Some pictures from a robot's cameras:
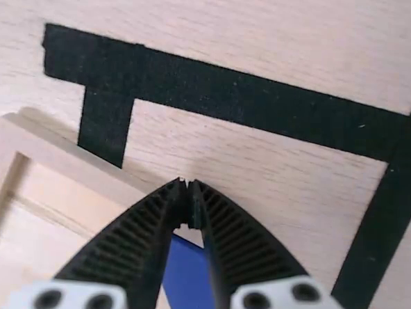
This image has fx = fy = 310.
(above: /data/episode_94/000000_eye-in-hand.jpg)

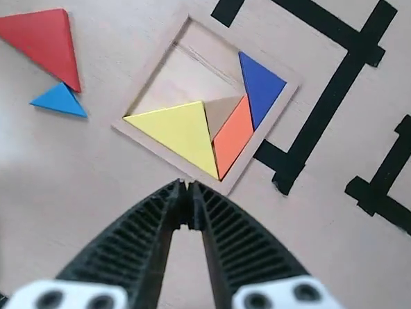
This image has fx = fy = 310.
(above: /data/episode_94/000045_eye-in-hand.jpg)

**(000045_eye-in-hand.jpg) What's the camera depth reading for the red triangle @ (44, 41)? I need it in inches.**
It's 10.5 inches away.

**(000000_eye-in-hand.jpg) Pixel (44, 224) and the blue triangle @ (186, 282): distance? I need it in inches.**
Close to 2.6 inches.

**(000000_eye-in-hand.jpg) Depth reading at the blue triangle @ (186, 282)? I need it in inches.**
About 5.5 inches from the camera.

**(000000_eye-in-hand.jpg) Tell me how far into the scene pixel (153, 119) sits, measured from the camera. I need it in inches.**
4.7 inches or so.

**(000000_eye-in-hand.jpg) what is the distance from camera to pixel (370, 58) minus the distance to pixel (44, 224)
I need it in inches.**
Estimated -1.1 inches.

